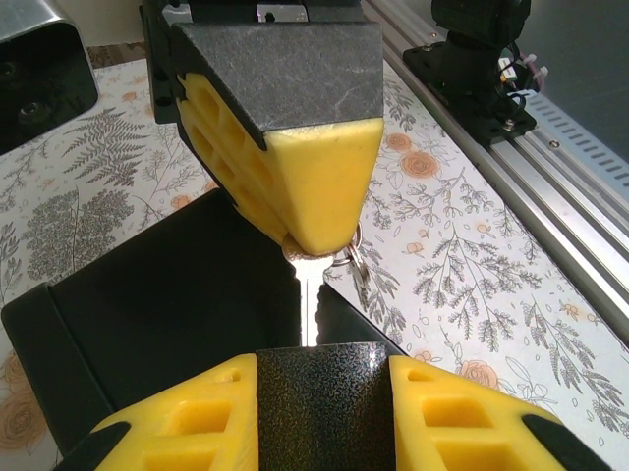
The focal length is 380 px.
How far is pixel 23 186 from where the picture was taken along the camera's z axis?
414 mm

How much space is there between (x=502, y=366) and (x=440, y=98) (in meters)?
0.32

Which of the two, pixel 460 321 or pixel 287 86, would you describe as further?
pixel 460 321

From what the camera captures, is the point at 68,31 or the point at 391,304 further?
the point at 391,304

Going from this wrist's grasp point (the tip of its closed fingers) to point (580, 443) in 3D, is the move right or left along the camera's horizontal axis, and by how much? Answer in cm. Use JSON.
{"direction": "right", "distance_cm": 3.8}

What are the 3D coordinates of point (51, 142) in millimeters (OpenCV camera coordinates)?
(-321, -113, 457)

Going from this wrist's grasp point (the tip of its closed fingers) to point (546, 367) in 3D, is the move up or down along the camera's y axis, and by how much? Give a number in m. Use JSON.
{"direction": "down", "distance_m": 0.061}

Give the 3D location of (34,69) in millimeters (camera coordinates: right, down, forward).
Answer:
(-77, -46, 103)

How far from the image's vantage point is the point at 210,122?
0.360ft

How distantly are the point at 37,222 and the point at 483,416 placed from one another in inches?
17.59

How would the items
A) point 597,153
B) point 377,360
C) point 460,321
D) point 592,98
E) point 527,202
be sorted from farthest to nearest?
point 592,98
point 597,153
point 527,202
point 460,321
point 377,360

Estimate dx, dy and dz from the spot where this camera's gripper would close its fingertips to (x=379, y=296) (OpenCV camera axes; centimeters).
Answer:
(4.9, 1.6, 22.1)

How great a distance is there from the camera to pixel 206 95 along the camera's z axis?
103mm

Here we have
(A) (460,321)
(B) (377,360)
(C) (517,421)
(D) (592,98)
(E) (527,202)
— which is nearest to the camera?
(C) (517,421)

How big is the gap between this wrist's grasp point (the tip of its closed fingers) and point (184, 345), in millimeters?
45

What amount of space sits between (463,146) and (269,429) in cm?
40.6

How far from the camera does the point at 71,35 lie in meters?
0.10

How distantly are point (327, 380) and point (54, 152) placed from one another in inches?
19.48

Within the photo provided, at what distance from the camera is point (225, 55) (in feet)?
0.30

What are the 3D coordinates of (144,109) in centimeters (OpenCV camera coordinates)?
(-22.2, -16.3, 48.7)

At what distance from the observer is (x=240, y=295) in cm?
12.3

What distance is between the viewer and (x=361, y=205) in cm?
11.0

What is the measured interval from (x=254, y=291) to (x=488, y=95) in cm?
42.4

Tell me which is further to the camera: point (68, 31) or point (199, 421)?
point (68, 31)

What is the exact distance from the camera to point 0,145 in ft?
0.38

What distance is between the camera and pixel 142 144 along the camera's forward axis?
44.6 centimetres

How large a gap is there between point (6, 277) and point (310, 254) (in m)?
0.37
